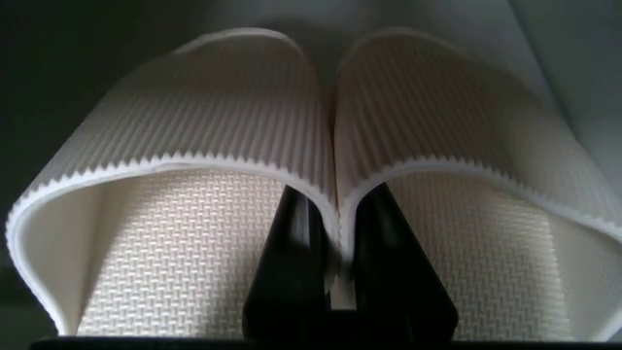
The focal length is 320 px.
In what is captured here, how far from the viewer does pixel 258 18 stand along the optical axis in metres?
0.267

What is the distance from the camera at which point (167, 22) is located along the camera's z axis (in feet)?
0.884

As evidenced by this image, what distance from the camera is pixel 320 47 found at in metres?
0.279

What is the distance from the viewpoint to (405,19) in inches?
10.69

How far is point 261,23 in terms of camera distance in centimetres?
26.4

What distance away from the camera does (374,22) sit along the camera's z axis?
26.8 cm

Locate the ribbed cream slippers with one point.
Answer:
[194, 116]

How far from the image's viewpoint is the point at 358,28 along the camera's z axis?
0.888ft
